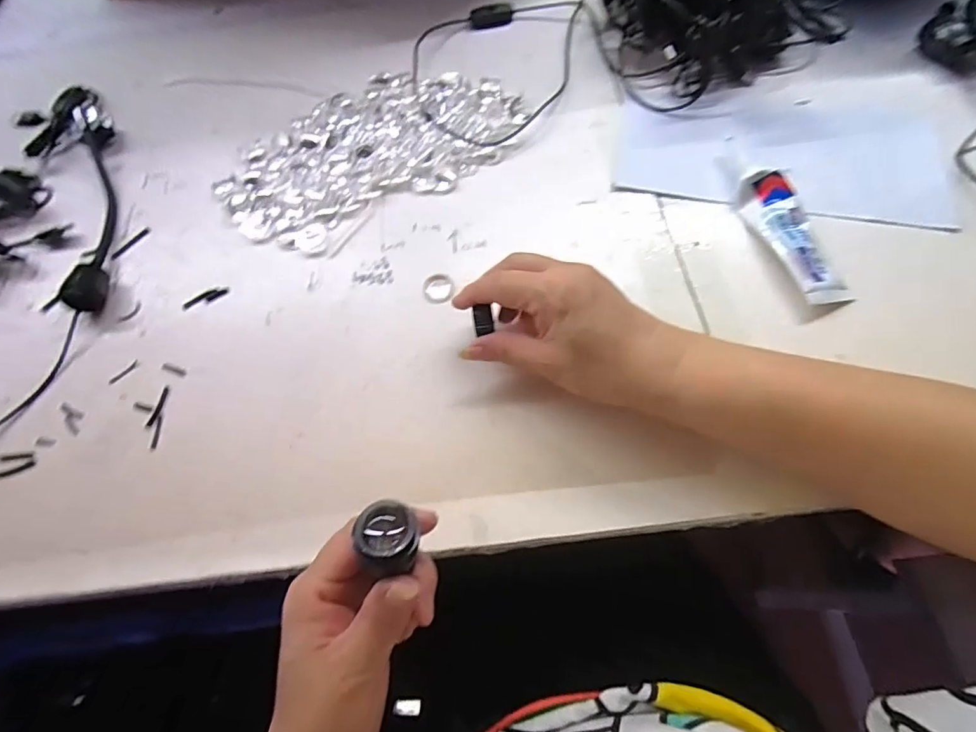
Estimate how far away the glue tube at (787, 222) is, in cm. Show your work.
Endpoints: (731, 137), (822, 306)
True size ≈ 13.8 cm
Size in the image = sqrt((822 - 731)^2 + (306 - 137)^2) = 192 px
Focal length ≈ 510 px
Depth = focal length * true size / size in the image = 510 * 13.8 / 192 = 36.7 cm
